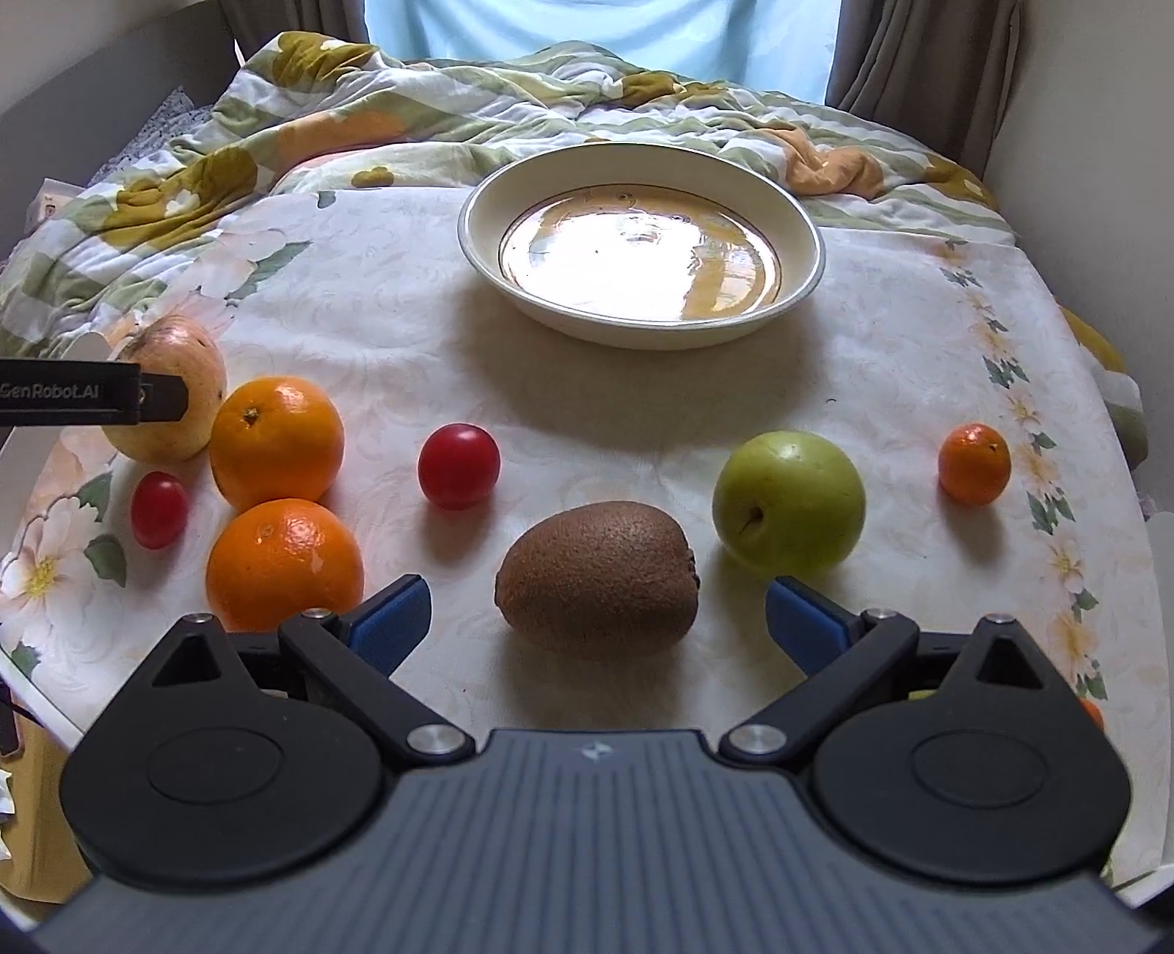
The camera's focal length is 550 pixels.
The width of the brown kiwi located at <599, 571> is 63 millimeters.
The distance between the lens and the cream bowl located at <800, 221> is 282 millimeters.
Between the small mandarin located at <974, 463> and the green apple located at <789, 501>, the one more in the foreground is the green apple.
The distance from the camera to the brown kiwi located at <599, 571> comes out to 155 millimeters.
